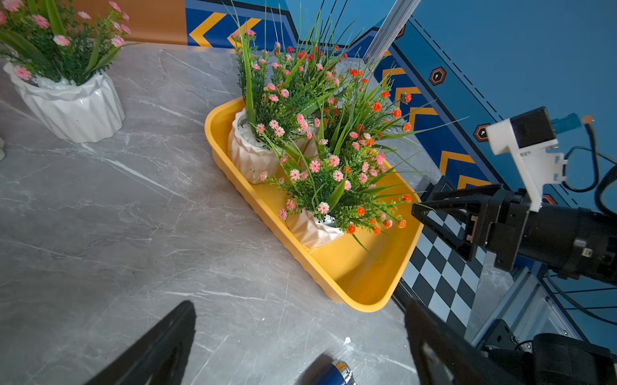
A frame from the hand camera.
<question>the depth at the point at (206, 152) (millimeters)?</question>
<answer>It's roughly 362 mm from the lens.</answer>
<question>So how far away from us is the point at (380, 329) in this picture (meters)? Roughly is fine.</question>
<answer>That's 0.34 m.</answer>
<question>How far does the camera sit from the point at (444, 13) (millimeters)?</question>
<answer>Close to 590 mm.</answer>
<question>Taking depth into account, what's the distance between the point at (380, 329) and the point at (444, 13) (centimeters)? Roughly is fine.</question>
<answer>They're about 76 cm apart.</answer>
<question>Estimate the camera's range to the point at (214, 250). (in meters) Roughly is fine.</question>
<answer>Roughly 0.30 m from the viewpoint.</answer>
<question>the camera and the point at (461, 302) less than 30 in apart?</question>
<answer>yes</answer>
